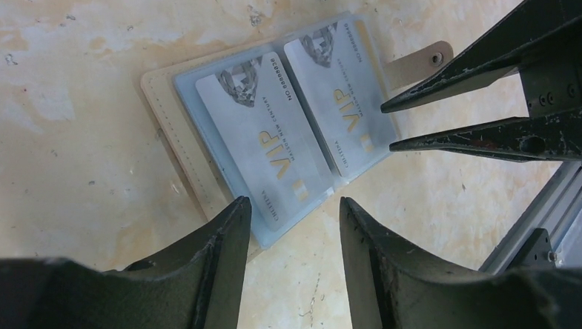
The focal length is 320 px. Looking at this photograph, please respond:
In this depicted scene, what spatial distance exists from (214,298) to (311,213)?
0.392 ft

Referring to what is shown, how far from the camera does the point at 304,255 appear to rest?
19.5cm

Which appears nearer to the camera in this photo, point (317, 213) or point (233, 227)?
point (233, 227)

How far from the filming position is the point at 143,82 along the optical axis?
0.145m

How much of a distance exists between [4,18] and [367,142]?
18.3cm

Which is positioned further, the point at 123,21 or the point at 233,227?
the point at 123,21

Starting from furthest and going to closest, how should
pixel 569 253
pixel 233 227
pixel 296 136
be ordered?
pixel 569 253 > pixel 296 136 > pixel 233 227

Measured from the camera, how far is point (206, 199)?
0.527ft

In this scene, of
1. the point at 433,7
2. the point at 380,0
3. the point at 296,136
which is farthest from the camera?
the point at 433,7

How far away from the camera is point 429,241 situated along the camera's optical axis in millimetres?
269

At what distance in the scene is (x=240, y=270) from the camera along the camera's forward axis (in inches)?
4.89

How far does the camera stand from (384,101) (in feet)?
0.700

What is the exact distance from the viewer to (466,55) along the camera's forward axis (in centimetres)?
15.1

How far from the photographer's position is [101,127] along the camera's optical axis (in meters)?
0.138

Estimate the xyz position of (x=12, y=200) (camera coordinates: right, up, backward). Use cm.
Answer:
(-10.5, -1.4, -12.0)

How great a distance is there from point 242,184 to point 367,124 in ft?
0.304

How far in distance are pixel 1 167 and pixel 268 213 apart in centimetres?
11.0

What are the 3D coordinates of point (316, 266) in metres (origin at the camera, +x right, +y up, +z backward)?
(0.016, -0.063, -0.200)

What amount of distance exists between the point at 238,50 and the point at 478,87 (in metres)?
0.135

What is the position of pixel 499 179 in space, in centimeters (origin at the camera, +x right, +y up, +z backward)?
(23.1, -1.7, -34.9)

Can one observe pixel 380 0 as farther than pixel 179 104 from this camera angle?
Yes

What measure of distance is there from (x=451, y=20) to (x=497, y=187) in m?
0.185

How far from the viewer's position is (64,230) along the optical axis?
5.06 inches
